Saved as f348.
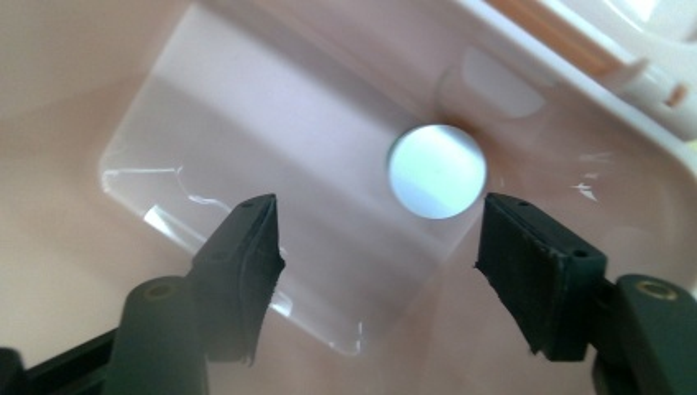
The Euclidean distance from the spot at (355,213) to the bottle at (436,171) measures 2.8 inches.
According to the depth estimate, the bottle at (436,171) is 5.9 inches from the camera.
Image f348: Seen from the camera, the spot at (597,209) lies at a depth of 4.6 inches.
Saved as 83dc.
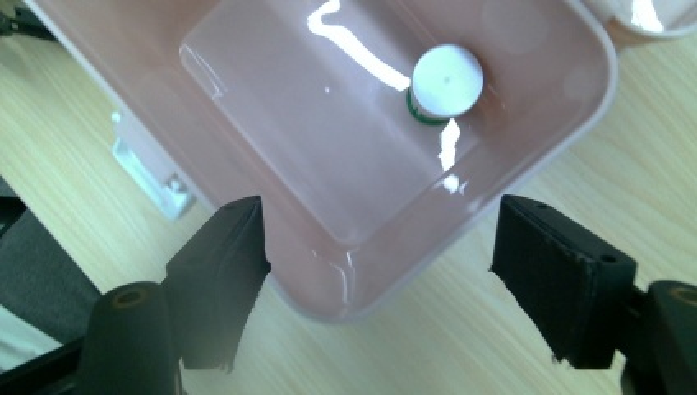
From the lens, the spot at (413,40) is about 10.0 inches away.
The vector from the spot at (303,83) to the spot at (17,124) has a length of 9.1 inches.
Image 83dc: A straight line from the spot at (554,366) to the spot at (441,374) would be 3.3 inches long.
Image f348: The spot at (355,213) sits 8.3 inches from the camera.
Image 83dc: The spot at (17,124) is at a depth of 11.1 inches.
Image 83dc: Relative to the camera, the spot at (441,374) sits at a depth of 10.7 inches.
